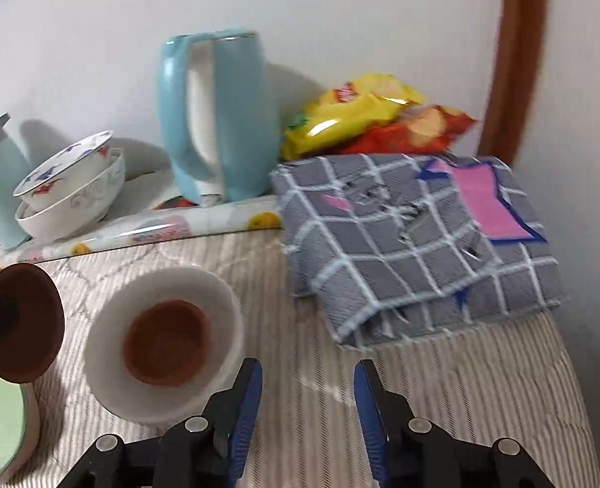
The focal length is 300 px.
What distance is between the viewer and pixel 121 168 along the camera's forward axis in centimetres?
36.9

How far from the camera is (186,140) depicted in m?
0.245

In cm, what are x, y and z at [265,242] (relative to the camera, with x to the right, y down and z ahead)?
(-3.6, -0.2, 31.6)

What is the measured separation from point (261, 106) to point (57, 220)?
0.287 metres

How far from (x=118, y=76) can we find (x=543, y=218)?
2.267 ft

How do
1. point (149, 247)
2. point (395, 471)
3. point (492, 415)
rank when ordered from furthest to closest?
point (149, 247)
point (492, 415)
point (395, 471)

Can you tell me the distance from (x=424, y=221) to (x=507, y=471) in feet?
0.789

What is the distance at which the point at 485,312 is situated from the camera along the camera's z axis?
23.0 cm

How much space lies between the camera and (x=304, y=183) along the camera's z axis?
0.272m

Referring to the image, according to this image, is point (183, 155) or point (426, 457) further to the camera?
point (183, 155)

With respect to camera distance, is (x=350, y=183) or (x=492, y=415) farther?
(x=350, y=183)

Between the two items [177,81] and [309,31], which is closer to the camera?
[177,81]

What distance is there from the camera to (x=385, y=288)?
0.200m

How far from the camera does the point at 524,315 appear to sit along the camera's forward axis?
0.221 meters

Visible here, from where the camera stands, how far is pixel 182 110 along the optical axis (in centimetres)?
23.0

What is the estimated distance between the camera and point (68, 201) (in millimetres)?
291

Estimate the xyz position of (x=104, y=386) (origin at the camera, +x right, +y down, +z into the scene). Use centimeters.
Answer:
(-13.2, 8.8, 15.5)

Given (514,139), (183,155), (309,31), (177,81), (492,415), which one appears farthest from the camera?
(514,139)

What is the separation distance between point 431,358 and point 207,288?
182 mm

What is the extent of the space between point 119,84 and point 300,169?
13.71 inches

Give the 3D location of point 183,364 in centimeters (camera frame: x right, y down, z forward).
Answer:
(-8.7, 8.6, 20.0)

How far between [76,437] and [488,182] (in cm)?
46.6

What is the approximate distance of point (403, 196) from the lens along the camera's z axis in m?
0.270
